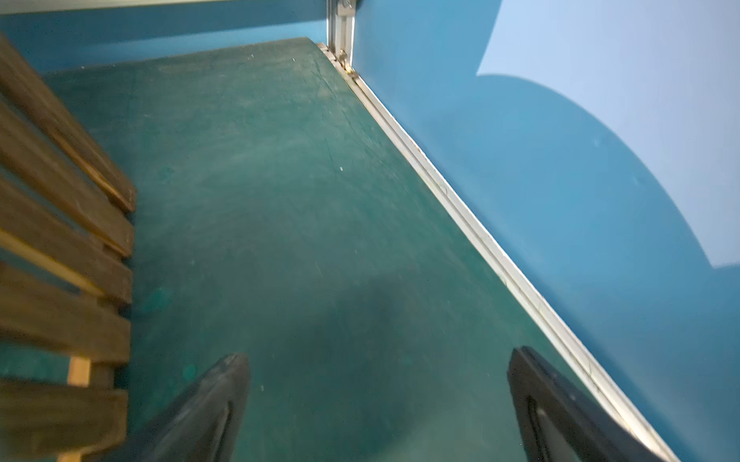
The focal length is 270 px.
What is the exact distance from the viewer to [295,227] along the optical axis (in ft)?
0.750

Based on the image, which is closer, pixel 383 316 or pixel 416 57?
pixel 383 316

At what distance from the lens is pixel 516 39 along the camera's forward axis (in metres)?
0.218

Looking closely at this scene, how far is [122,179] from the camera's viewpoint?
21.1cm

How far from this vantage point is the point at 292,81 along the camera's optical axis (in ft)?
1.112

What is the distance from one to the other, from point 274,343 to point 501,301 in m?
0.177

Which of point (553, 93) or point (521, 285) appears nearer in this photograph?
point (553, 93)

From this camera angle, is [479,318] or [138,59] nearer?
[479,318]

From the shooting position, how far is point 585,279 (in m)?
0.232

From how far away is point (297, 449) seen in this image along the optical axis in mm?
157

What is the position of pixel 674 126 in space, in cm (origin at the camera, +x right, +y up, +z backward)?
(18.1, 5.8, -16.0)

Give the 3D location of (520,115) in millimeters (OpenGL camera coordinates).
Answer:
(132, 95, -235)

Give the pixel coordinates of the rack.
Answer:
[44,192]

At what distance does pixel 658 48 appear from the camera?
155 mm

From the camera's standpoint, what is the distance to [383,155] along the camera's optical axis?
289 millimetres

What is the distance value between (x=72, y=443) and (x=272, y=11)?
451 mm

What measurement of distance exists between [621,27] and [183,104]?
1.257 ft

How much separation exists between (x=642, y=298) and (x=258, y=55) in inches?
18.53
